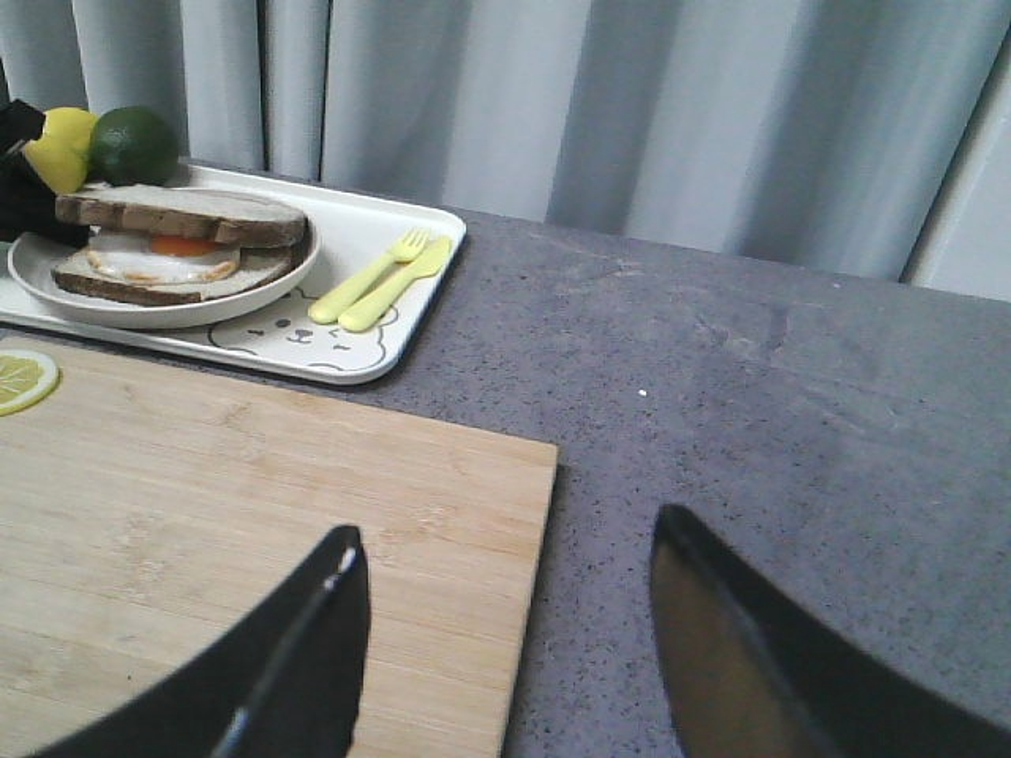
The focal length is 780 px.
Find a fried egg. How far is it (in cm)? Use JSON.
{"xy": [120, 256], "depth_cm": 51.5}
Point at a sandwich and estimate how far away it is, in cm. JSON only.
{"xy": [166, 245], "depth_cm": 52.3}
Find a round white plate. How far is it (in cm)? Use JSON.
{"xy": [33, 256], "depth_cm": 52.1}
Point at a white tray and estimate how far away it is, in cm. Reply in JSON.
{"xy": [275, 338], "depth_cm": 50.5}
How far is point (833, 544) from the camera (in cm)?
40.7
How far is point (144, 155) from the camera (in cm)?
63.3
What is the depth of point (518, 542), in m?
0.360
